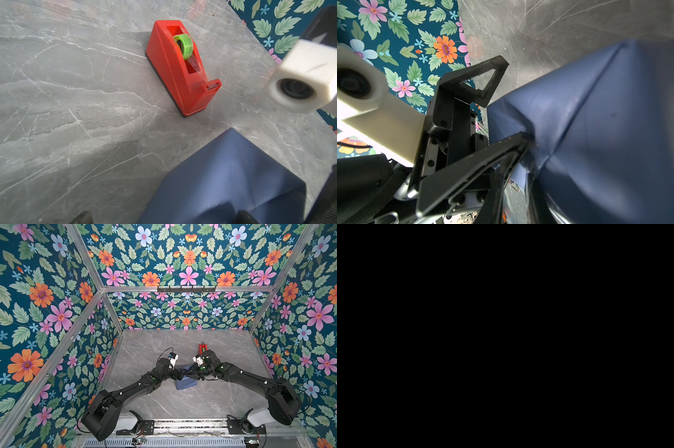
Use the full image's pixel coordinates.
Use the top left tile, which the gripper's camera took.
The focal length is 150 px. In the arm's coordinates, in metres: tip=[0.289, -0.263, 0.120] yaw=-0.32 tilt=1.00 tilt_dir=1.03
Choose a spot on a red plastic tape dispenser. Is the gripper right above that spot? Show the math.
Red plastic tape dispenser: at (174, 71)
Where the gripper would land: (162, 221)
Offset right in the image ≈ 0.045 m
Offset up in the image ≈ 0.214 m
Image right, in the arm's axes = (cos(yaw), sin(yaw)) = (cos(-0.32), sin(-0.32)) = (0.949, -0.315)
Image up, in the arm's axes = (-sin(yaw), cos(yaw)) = (0.315, 0.949)
Move = offset right * image right + offset up * image up = 0.045 * (0.949, -0.315) + 0.214 * (0.315, 0.949) = (0.110, 0.189) m
New position = tip + move = (0.289, -0.263) + (0.110, 0.189) = (0.399, -0.074) m
Distance to move = sqrt(0.110^2 + 0.189^2) = 0.219 m
Lined up (within 0.02 m)? 0.219 >= 0.02, so no
